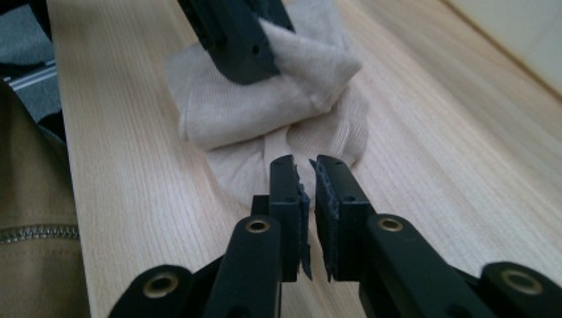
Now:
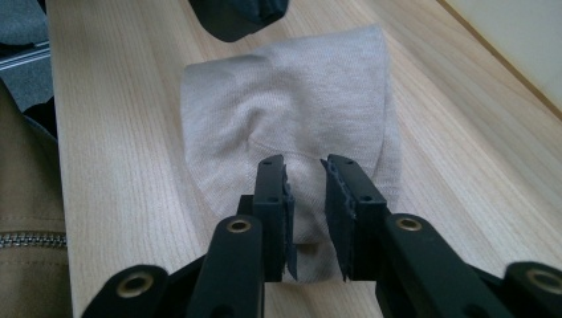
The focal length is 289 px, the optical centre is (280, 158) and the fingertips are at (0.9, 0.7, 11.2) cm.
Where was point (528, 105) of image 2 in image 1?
[509, 75]
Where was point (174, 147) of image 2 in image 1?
[171, 139]
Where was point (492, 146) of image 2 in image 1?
[474, 117]
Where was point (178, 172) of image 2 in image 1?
[176, 162]
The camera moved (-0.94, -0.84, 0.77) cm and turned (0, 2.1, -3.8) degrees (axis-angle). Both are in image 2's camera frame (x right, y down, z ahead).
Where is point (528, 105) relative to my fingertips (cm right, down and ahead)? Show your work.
Match in image 1: (509, 75)
Lens distortion: small
Corrected for the turn = (509, 75) rotated by (0, -2.1, 3.8) degrees = (497, 92)
Disparity in x = 497 − 528 = -31 px
Pixels from centre = 497 − 280 = 217 px
Depth = (focal length × move right − pixels from centre × move ahead) ÷ disparity = (289 × (-0.94) − 217 × 0.77) ÷ (-31) = (-271.66 − 167.09) ÷ (-31) = -438.75 ÷ (-31) = 14.2 cm
Right of the camera = (x − centre x) × depth ÷ focal length = (528 − 280) × 14.2 ÷ 289 = 12.2 cm
Down from the camera = (y − centre y) × depth ÷ focal length = (105 − 158) × 14.2 ÷ 289 = -2.6 cm
From the fingertips = (right, down, depth) − fingertips = (12.2, -2.6, 14.2) − (0.9, 0.7, 11.2) = (11.3, -3.3, 3.0) cm
Is that point where the fingertips would close? no
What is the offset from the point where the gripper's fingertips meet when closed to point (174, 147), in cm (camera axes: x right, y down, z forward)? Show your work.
Match in image 1: (171, 139)
Lens distortion: small
Corrected for the turn = (171, 139) rotated by (0, -2.1, 3.8) degrees = (160, 131)
Disparity in y = 131 − 147 = -16 px
Pixels from centre = 131 − 158 = -27 px
Depth = (focal length × move down − pixels from centre × move ahead) ÷ disparity = (289 × (-0.84) − (-27) × 0.77) ÷ (-16) = (-242.76 − (-20.79)) ÷ (-16) = -221.97 ÷ (-16) = 13.9 cm
Right of the camera = (x − centre x) × depth ÷ focal length = (174 − 280) × 13.9 ÷ 289 = -5.1 cm
Down from the camera = (y − centre y) × depth ÷ focal length = (147 − 158) × 13.9 ÷ 289 = -0.5 cm
From the fingertips = (right, down, depth) − fingertips = (-5.1, -0.5, 13.9) − (0.9, 0.7, 11.2) = (-6.0, -1.2, 2.7) cm
Is that point where the fingertips would close? no
